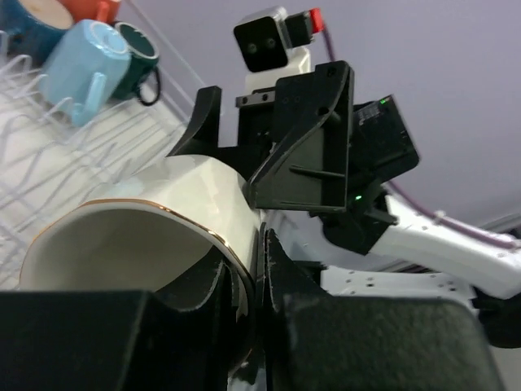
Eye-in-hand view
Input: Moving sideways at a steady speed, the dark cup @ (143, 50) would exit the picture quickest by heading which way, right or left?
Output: left
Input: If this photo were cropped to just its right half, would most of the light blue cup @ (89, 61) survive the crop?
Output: no
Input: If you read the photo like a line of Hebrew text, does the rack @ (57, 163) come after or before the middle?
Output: after
